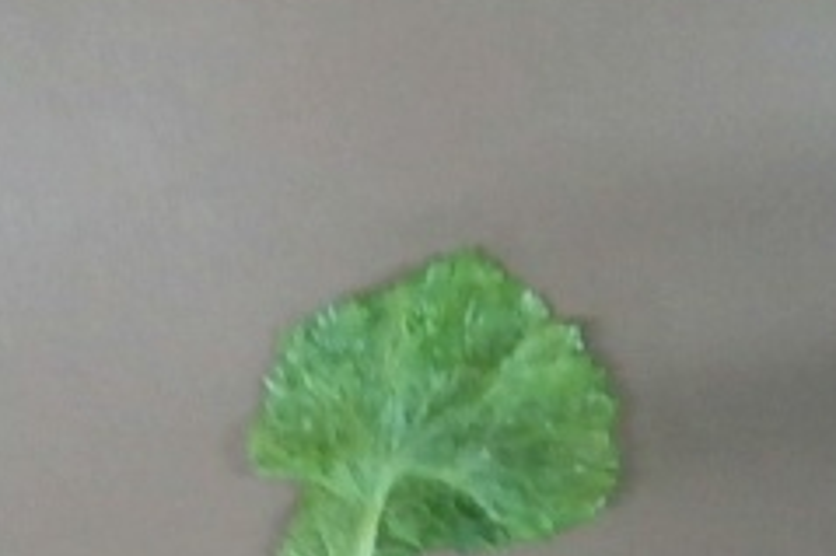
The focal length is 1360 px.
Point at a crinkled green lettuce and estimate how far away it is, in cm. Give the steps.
Pixel: (431, 442)
Edges: (285, 333), (489, 549)
Span in the image = sqrt((489 - 285)^2 + (549 - 333)^2) = 297 px
True span ≈ 11.1 cm
Depth = focal length * true span / span in the image = 1360 * 11.1 / 297 = 50.8 cm
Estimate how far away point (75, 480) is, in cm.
51.9
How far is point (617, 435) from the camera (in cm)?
50.3
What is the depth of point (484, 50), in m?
0.49
